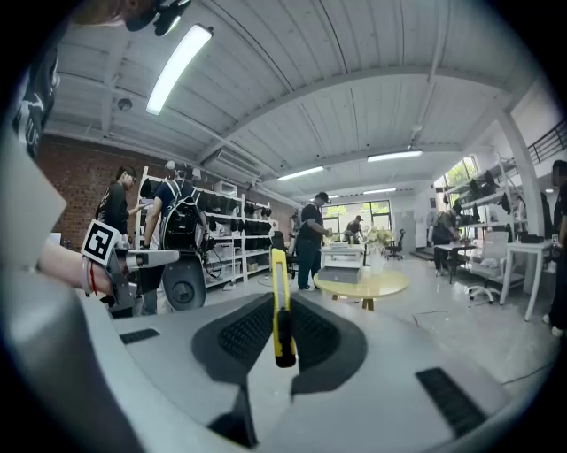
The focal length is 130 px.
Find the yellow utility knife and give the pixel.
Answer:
(281,306)

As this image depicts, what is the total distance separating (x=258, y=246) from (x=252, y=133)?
2.686 m

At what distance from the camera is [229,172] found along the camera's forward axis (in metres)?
3.200

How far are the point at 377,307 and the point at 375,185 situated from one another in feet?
14.295

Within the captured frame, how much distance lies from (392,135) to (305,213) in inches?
102.93

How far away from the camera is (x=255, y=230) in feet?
11.326

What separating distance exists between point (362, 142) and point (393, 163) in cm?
157.7

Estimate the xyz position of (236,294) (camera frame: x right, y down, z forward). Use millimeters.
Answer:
(-909, 1263, 2260)

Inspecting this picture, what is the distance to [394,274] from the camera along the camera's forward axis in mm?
711

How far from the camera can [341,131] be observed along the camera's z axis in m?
2.204

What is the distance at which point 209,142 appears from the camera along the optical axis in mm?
2357

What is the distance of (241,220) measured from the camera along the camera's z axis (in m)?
3.045

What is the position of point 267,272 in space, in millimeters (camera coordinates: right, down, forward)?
(-482, 1333, 3708)

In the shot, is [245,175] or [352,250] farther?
[245,175]

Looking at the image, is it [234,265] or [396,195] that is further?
[396,195]

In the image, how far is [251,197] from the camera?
4285 millimetres

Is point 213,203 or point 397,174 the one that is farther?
point 397,174

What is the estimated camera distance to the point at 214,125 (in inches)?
76.35
